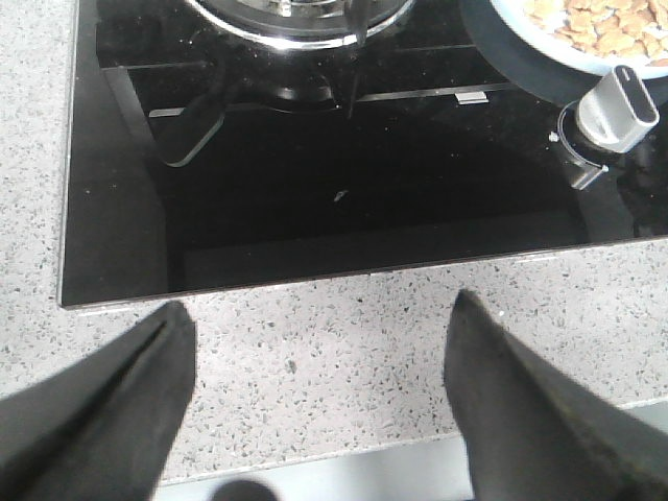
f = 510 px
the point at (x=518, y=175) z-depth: 0.307 m
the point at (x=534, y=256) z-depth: 0.289 m
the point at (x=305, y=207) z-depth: 0.287 m
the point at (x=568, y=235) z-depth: 0.293 m
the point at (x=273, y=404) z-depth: 0.244 m
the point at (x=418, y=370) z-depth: 0.258 m
